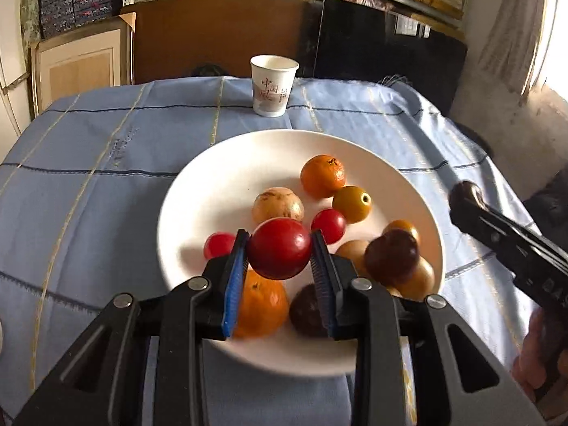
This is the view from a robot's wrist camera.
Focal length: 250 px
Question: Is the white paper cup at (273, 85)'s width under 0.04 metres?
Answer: nope

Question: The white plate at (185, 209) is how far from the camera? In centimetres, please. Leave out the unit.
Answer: 20.5

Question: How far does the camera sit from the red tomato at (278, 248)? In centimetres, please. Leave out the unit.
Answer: 10.2

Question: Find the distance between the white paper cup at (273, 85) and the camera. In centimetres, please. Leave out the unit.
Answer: 34.4

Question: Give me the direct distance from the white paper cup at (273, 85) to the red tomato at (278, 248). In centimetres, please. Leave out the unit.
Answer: 29.1

